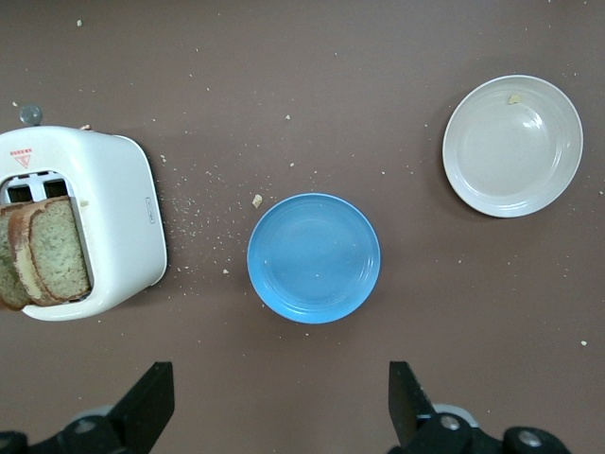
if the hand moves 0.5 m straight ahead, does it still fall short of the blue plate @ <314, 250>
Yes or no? no
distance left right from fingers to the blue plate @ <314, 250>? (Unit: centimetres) 2.3 cm to the right
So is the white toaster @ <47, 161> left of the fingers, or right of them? left
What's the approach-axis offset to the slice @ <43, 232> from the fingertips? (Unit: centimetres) 19.9 cm
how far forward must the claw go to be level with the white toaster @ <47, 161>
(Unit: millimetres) 242 mm
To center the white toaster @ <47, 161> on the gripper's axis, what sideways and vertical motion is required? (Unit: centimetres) 27.2 cm to the left, 11.8 cm up
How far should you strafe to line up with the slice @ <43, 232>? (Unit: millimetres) 250 mm to the left
